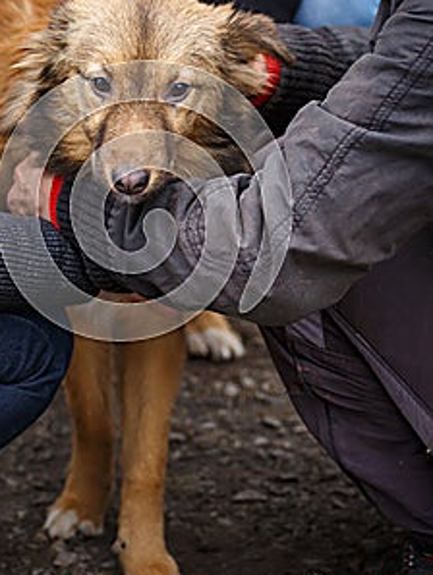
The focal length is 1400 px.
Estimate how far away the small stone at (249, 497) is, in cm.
344.9
